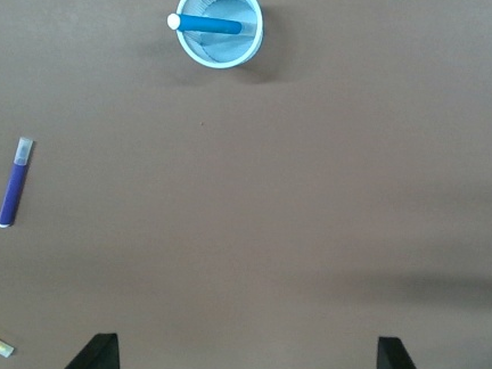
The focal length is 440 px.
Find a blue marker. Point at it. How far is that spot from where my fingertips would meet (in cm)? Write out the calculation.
Where the fingertips would meet: pixel (252, 346), depth ≈ 16.4 cm
Blue marker: pixel (7, 215), depth ≈ 60.6 cm
Ahead = object depth - fingertip depth = 60.6 - 16.4 = 44.2 cm
Right of the fingertips ≈ -37.0 cm
Down from the fingertips ≈ -1.9 cm
Straight-line distance = √(ahead² + right² + down²) = √(44.2² + (-37.0)² + (-1.9)²) = 57.7 cm
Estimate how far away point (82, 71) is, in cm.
56.7
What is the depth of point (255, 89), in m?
0.567
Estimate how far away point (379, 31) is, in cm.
54.6
